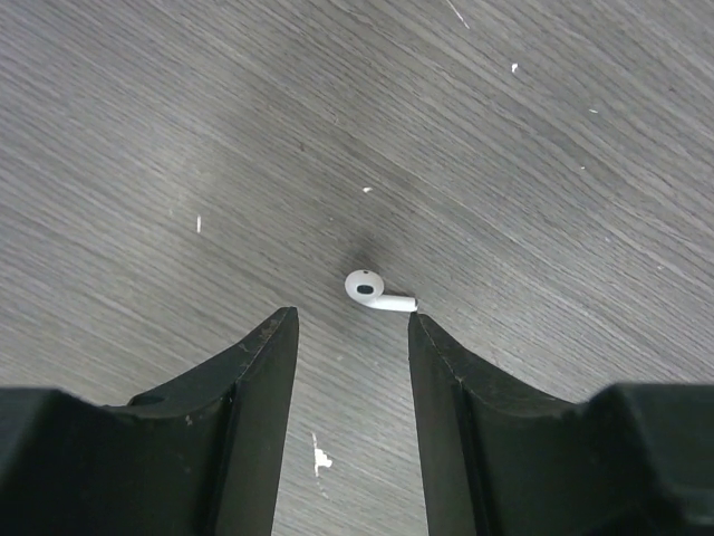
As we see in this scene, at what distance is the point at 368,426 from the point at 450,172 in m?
0.119

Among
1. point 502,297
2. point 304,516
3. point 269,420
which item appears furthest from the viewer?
point 304,516

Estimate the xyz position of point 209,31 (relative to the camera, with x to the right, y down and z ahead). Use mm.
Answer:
(-55, -88, 160)

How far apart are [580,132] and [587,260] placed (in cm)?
5.4

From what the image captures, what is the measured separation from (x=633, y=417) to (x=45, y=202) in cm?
20.5

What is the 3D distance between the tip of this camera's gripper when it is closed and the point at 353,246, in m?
0.041

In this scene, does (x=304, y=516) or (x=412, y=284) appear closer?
(x=412, y=284)

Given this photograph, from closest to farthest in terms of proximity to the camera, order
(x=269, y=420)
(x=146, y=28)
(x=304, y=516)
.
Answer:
1. (x=269, y=420)
2. (x=146, y=28)
3. (x=304, y=516)

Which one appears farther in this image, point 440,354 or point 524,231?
point 524,231

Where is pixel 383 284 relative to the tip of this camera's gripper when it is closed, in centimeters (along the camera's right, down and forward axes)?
(1.3, -1.1, 2.9)

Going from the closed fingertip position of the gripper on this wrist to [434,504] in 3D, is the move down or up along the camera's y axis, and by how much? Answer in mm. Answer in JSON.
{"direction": "down", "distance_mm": 36}

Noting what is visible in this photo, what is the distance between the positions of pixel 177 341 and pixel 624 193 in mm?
199

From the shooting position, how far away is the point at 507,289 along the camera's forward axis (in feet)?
0.618

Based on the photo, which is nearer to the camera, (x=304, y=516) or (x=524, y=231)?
(x=524, y=231)

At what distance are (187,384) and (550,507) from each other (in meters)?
0.064

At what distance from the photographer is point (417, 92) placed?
16.7 centimetres

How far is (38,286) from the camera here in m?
0.181

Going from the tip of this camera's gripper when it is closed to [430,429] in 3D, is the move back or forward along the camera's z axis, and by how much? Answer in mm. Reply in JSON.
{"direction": "back", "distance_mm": 46}

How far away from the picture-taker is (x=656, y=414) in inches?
1.33

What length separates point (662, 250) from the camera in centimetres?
18.7

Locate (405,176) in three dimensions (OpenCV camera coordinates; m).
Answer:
(0.019, -0.037, 0.175)

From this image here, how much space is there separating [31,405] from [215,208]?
14.9cm

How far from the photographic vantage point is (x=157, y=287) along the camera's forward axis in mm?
182

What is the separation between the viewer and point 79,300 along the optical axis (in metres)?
0.183

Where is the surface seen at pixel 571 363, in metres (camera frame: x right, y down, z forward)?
(0.098, 0.043, 0.198)

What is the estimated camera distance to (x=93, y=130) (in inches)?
6.55

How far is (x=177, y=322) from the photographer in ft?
0.612
